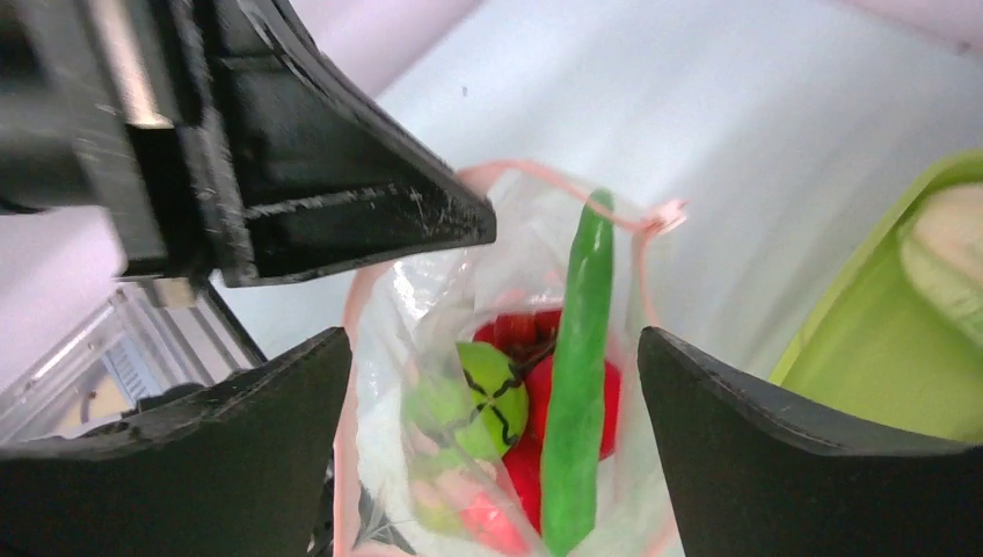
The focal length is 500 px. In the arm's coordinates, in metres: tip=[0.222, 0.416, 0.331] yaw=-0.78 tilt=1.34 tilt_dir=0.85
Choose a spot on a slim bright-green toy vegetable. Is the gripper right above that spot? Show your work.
Slim bright-green toy vegetable: pixel (575, 414)
Spot straight below the gripper: (549, 410)
Offset right in the picture ≈ 0.013 m
Offset up in the picture ≈ -0.003 m
Picture right, in the arm's axes = (cos(yaw), sin(yaw)) = (cos(-0.78), sin(-0.78)) = (0.711, -0.703)
Picture up, in the arm's axes = (-sin(yaw), cos(yaw)) = (0.703, 0.711)
Move = offset right * picture right + offset up * picture up = 0.013 * (0.711, -0.703) + (-0.003) * (0.703, 0.711) = (0.007, -0.011) m
Goal = tip + move = (0.222, 0.416) + (0.007, -0.011) = (0.229, 0.405) m
Length of the move = sqrt(0.007^2 + (-0.011)^2) = 0.013 m
Lined up (within 0.02 m)? 0.013 < 0.02, so yes
